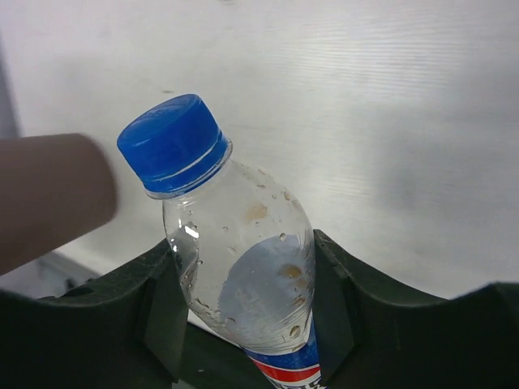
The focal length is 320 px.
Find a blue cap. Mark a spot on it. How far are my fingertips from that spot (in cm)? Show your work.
Where the fingertips would meet: pixel (251, 233), depth ~ 14.9 cm
Blue cap: pixel (172, 144), depth ~ 9.3 cm
Forward = object depth - fingertip depth = 9.3 - 14.9 = -5.6 cm
Right of the fingertips ~ -2.2 cm
Down from the fingertips ~ -3.3 cm
Straight-line distance = sqrt(forward**2 + right**2 + down**2) = sqrt((-5.6)**2 + (-2.2)**2 + (-3.3)**2) = 6.9 cm
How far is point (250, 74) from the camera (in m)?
0.324
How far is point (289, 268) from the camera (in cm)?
11.4
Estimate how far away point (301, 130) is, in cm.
31.4
